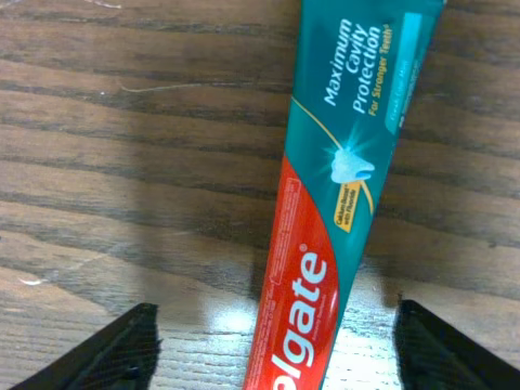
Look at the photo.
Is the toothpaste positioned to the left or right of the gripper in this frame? right
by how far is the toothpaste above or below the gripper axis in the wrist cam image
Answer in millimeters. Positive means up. 69
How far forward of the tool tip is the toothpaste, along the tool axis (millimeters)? 16
